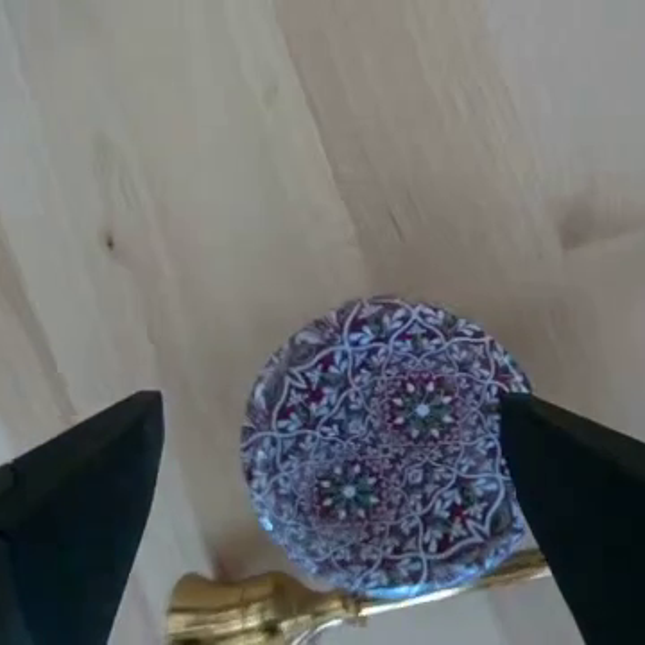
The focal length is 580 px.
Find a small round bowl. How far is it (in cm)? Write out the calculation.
Location: (393, 441)
Opposite edges: (384, 298), (384, 597)
Size in the image = 597 - 298 = 299 px
True size: about 6.2 cm
Depth = focal length * true size / size in the image = 580 * 6.2 / 299 = 12.0 cm
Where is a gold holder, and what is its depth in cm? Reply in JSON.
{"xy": [305, 601], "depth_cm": 14.2}
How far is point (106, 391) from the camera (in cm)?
16.7
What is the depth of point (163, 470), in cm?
16.7
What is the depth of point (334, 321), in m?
0.117
